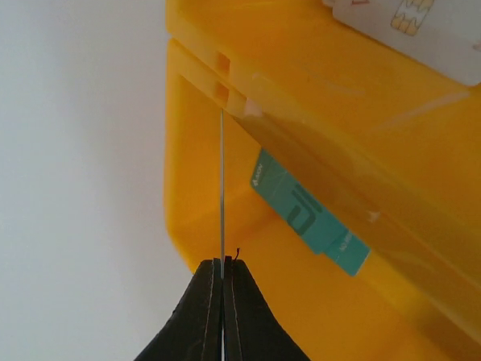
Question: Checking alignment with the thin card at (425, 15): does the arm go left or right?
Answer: right

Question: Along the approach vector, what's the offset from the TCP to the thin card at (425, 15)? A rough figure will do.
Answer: 4 cm

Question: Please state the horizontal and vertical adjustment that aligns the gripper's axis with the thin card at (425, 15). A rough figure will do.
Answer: right: 6 cm, then up: 7 cm

